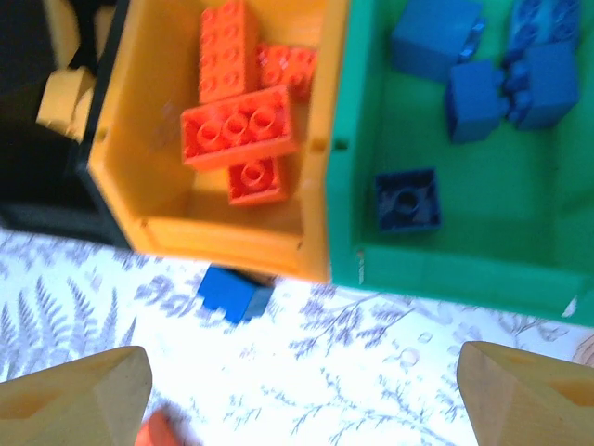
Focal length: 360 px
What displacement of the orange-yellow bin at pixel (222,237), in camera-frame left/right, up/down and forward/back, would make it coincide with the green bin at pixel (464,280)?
11.4 cm right; 1.8 cm down; 3.3 cm back

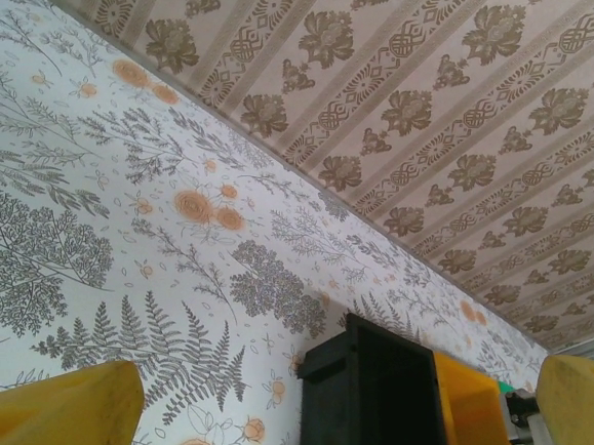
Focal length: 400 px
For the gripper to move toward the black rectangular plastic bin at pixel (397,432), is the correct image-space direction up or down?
Down

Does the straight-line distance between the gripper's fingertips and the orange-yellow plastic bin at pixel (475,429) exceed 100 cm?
No

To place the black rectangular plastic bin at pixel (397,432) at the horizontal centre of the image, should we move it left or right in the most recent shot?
Left

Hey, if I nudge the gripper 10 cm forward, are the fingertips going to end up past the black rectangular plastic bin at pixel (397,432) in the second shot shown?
No

